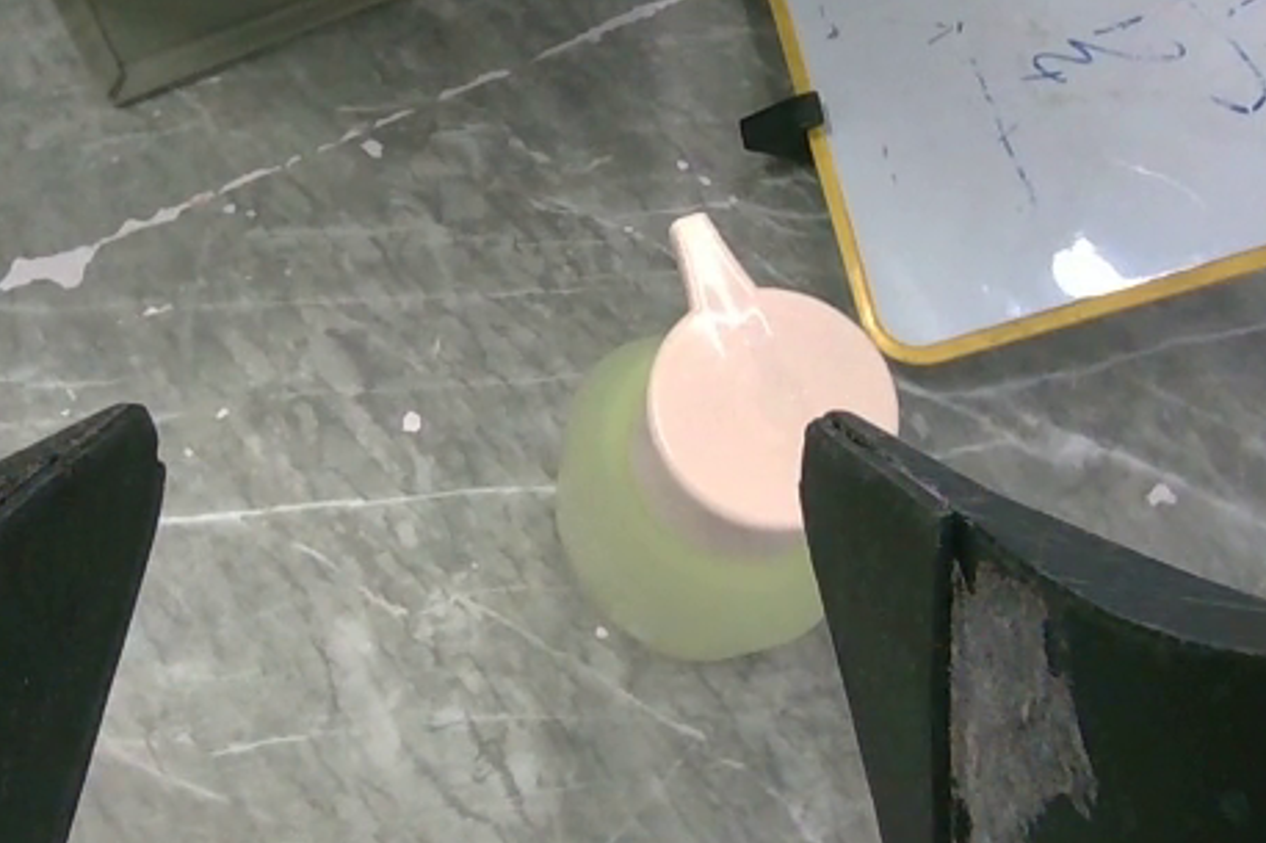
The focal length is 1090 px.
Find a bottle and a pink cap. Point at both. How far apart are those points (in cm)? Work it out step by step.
Bottle: pixel (686, 424), depth ≈ 20.4 cm
Pink cap: pixel (761, 360), depth ≈ 20.9 cm
Difference in the image plane ≈ 1.9 cm
Depth difference = 20.9 - 20.4 = 0.5 cm
Distance = sqrt(difference in the image plane^2 + depth difference^2) = sqrt(1.9^2 + 0.5^2) = 2.0 cm
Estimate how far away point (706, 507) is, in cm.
20.1
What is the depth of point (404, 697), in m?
0.358
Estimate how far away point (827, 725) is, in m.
0.355
